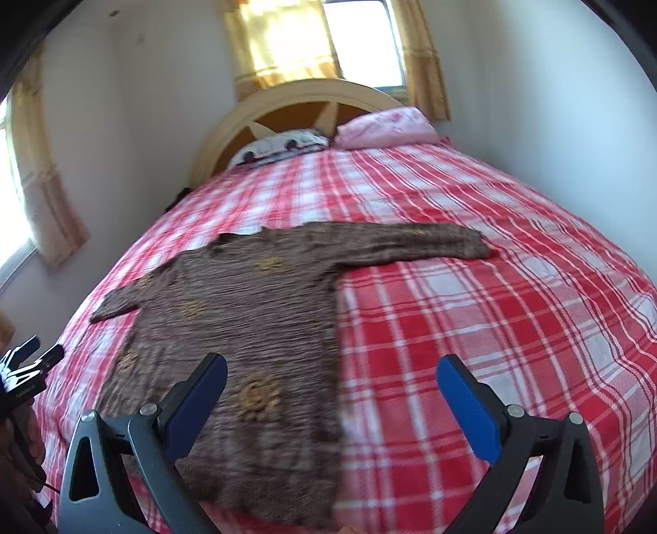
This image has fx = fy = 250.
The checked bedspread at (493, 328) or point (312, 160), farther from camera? Point (312, 160)
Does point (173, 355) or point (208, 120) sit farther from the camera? Point (208, 120)
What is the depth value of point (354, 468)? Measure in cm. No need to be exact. Approx. 17cm
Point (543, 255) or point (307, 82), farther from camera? Point (307, 82)
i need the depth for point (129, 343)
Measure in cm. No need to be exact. Approx. 34cm
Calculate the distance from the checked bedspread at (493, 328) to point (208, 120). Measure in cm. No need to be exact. Approx. 217cm
